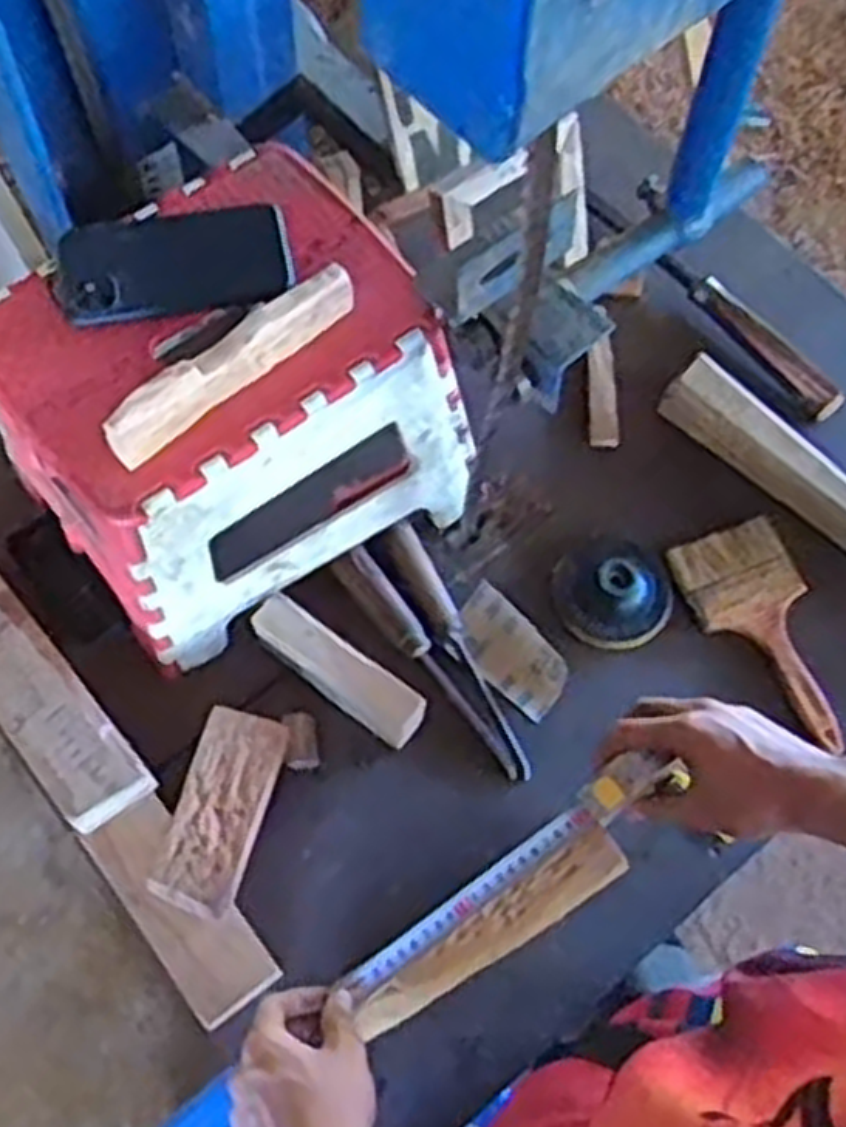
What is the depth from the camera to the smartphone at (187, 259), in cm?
77.7
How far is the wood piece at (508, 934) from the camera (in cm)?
74.1
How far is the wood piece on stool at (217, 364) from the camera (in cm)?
72.8
